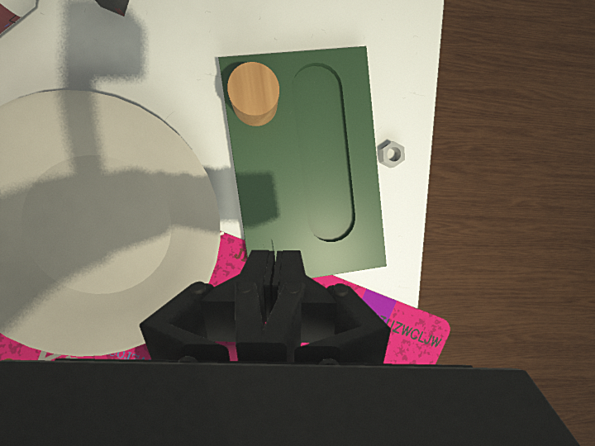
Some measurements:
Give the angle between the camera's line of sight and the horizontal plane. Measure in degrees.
81
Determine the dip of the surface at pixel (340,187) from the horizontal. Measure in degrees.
0
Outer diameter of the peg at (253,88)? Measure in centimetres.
3.5
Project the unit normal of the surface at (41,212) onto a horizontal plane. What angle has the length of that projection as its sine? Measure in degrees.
0
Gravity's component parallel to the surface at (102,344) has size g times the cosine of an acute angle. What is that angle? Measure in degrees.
61
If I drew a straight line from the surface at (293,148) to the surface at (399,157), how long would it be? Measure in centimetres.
9.4
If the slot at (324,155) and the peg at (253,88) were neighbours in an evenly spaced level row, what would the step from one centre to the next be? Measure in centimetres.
6.8
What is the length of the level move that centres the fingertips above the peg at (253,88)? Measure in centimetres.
10.2
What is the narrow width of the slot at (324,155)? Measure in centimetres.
4.1
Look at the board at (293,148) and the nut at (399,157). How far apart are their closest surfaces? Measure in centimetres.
0.8
